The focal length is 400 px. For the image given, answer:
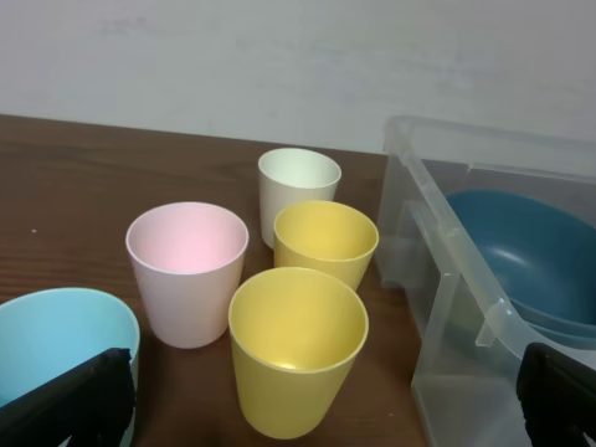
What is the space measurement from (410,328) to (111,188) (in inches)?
13.48

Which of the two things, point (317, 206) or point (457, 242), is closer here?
point (457, 242)

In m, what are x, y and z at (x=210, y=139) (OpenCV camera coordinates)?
(-0.124, -0.120, 0.583)

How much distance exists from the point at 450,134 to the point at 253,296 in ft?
0.794

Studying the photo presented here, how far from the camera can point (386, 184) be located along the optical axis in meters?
0.365

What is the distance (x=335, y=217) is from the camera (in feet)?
1.039

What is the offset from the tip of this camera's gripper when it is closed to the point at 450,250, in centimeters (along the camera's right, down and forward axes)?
(7.6, -2.0, 11.2)

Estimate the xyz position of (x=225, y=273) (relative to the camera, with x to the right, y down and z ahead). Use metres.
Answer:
(-0.044, 0.031, 0.249)

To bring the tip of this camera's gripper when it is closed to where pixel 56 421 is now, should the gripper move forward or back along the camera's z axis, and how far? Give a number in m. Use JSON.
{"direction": "back", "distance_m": 0.024}

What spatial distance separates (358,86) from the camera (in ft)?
1.842

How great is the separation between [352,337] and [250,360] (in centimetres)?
6.3

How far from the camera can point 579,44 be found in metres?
0.541

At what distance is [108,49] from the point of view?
1.722ft

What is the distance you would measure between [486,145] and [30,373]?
385 mm

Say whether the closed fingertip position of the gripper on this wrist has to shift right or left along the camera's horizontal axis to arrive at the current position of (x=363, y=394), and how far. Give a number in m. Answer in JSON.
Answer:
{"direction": "right", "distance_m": 0.041}

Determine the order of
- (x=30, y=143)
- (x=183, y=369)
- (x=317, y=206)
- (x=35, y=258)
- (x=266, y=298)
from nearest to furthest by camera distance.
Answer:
(x=266, y=298) < (x=183, y=369) < (x=317, y=206) < (x=35, y=258) < (x=30, y=143)

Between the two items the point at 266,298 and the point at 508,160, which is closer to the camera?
the point at 266,298

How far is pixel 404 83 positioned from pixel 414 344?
38.7 centimetres

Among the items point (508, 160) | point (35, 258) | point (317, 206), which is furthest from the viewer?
point (508, 160)

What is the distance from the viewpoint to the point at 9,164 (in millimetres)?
460

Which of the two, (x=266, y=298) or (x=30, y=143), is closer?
(x=266, y=298)

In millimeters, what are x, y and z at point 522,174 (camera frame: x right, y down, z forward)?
(224, -49, 390)

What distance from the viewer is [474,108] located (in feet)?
1.924

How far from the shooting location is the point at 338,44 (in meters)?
0.531

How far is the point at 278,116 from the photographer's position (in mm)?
581

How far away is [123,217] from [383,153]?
1.262 feet

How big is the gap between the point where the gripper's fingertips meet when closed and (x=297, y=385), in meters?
0.113
